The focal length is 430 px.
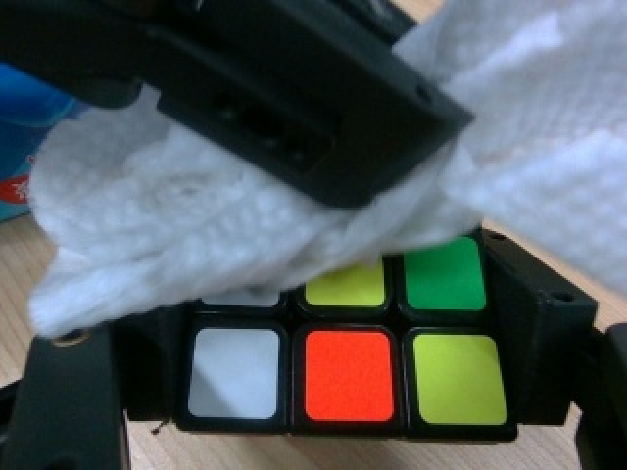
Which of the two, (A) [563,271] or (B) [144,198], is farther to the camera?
(A) [563,271]

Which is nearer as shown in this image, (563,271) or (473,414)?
(473,414)

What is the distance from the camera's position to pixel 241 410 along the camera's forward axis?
64 mm

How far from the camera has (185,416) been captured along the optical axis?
64mm

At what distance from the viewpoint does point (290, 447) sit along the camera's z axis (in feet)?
0.479

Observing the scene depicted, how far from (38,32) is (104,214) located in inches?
1.46

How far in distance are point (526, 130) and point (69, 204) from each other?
0.244 feet

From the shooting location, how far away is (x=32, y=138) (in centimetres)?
14.4

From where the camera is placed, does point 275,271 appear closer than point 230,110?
No

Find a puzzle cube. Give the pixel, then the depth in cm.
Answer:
[343,365], 6.7 cm

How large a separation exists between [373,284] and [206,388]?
0.105 ft

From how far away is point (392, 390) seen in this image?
0.066 meters

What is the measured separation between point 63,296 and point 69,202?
0.017m

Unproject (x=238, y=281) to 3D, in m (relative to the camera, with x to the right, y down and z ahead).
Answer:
(-0.013, 0.008, 0.071)

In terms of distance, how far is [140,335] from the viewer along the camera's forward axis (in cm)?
6.2

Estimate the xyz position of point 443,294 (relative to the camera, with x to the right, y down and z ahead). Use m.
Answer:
(0.022, 0.010, 0.074)

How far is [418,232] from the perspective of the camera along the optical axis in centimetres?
7.3

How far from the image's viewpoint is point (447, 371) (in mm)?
67
